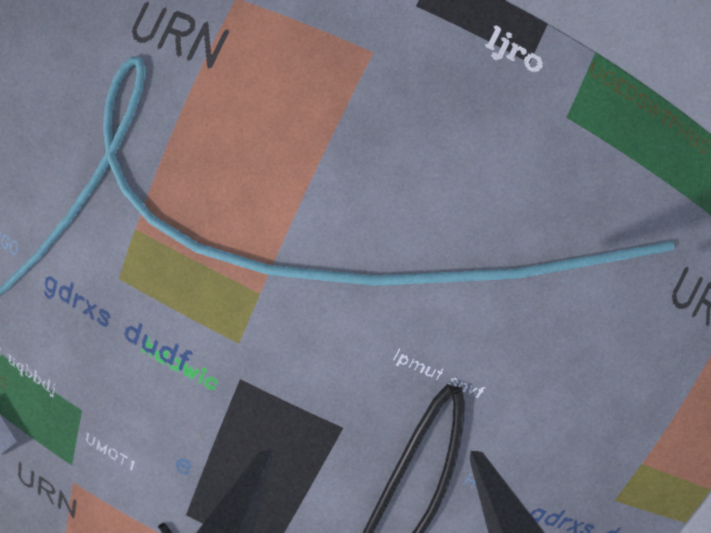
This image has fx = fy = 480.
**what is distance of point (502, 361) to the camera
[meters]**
Approximately 0.262 meters.

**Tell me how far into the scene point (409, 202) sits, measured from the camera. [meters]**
Depth: 0.250 meters.

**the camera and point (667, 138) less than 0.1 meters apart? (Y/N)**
N.

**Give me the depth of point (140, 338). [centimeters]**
27.7 centimeters.

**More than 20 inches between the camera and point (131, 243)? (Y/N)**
N.

